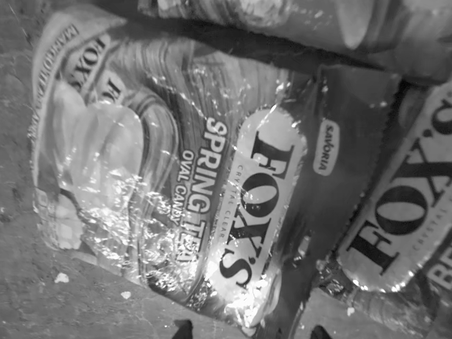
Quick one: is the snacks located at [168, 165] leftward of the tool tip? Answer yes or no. Yes.
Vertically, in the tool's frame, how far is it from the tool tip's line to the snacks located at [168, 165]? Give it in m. up by 0.055
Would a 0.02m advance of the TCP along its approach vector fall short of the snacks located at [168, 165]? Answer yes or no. Yes.
